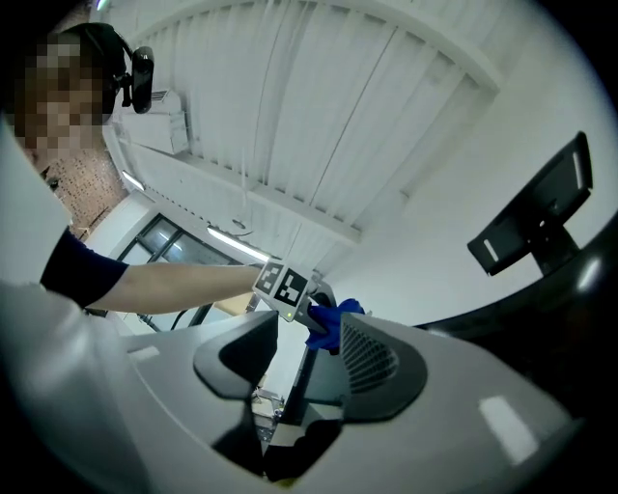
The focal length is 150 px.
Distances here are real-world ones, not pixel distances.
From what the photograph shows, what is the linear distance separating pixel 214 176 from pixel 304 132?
3.683 ft

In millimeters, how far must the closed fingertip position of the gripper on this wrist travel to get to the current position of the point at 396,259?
1026

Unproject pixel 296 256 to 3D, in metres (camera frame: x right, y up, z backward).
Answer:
(-0.233, -0.225, -2.510)

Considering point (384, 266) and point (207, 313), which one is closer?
point (384, 266)

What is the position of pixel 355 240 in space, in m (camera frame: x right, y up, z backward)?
(0.496, 0.027, -1.557)

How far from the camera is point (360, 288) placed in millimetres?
1222

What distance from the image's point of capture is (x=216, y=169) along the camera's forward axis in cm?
147.7

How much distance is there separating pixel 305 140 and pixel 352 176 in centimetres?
50.8

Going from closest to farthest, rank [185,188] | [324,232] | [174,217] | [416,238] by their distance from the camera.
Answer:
[416,238] → [324,232] → [185,188] → [174,217]

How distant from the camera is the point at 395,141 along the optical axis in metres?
0.866

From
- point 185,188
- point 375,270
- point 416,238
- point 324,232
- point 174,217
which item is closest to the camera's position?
point 416,238

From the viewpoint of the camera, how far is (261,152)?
127.9 centimetres

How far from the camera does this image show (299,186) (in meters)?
1.456

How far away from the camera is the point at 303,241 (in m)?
2.136

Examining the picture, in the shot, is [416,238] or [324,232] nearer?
[416,238]

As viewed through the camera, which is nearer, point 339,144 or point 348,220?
point 339,144

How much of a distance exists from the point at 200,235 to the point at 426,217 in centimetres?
381.5

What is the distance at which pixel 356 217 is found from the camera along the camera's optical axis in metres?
1.523

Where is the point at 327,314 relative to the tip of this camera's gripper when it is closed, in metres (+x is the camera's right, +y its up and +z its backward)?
(0.045, -0.104, -0.198)

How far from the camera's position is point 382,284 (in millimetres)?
958

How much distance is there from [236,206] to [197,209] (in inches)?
49.00

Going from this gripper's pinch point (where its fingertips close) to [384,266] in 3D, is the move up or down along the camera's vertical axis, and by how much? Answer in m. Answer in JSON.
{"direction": "down", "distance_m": 0.125}

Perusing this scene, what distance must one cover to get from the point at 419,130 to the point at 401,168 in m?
0.325

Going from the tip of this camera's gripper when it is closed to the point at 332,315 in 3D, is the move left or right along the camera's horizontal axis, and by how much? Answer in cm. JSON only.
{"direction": "right", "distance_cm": 5.5}

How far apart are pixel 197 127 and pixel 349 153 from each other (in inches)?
68.78

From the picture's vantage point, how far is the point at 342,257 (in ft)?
6.609

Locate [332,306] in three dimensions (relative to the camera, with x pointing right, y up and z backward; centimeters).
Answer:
(5.4, -15.3, -33.7)
